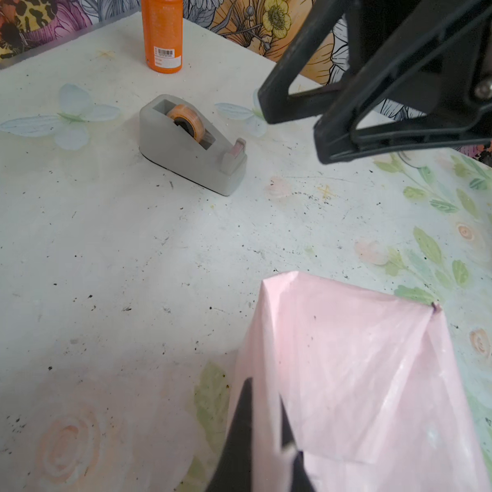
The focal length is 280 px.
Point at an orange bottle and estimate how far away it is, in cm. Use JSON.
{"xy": [157, 21], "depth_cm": 36.4}
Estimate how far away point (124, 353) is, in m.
0.208
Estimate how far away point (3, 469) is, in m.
0.162
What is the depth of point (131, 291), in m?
0.233
